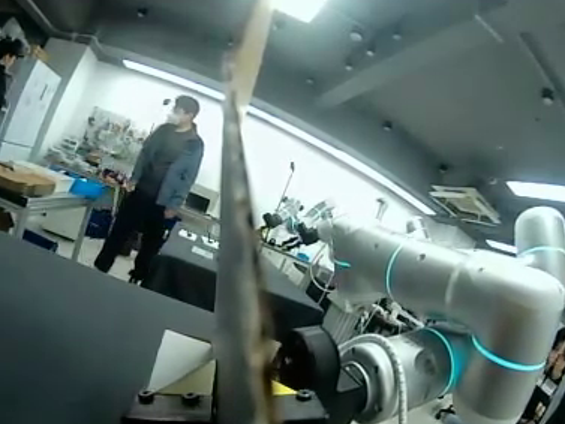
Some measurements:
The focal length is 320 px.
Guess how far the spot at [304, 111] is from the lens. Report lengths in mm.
Close to 4549 millimetres.
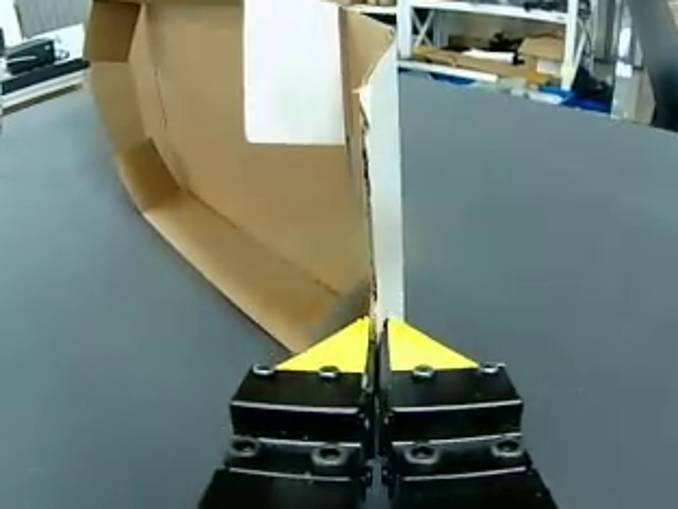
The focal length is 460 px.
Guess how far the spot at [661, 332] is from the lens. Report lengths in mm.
Close to 181 millimetres.
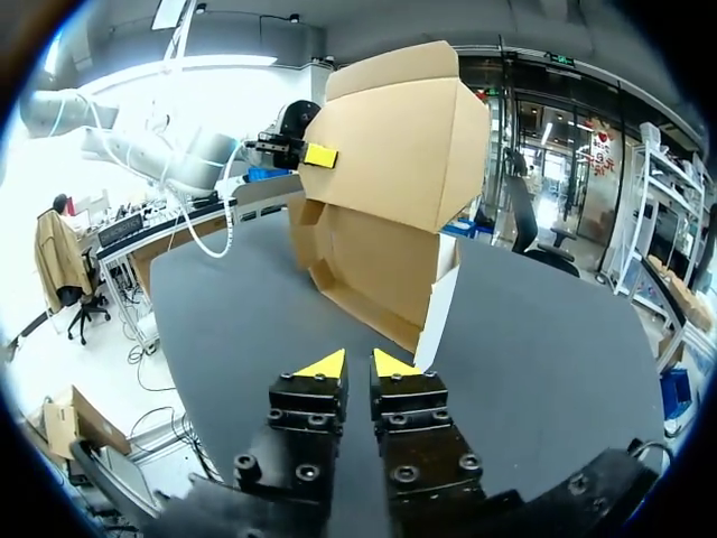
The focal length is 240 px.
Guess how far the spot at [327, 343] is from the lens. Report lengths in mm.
Close to 279 millimetres.
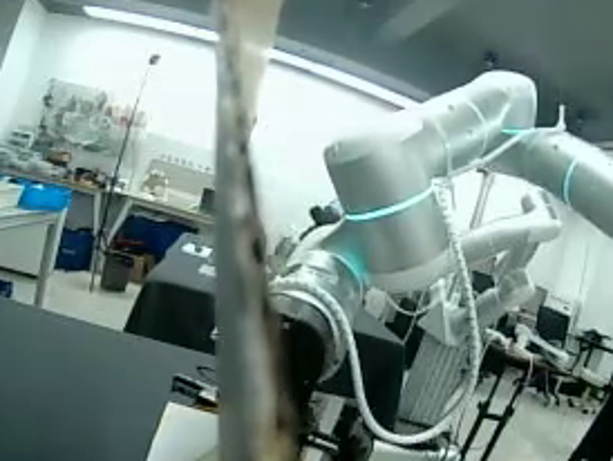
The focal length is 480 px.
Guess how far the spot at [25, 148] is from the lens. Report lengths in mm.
Close to 4039 millimetres.
